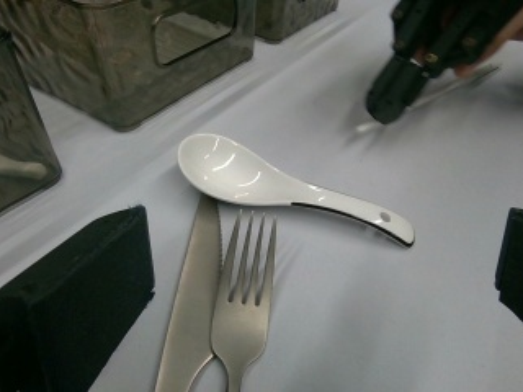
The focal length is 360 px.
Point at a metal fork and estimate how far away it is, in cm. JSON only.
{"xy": [242, 299], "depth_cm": 15.9}
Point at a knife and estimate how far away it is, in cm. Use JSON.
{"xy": [187, 355], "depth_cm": 13.9}
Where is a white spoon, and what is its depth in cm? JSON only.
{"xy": [226, 170], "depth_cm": 20.1}
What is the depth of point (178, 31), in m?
0.259
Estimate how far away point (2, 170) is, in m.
0.165
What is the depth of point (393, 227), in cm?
18.9
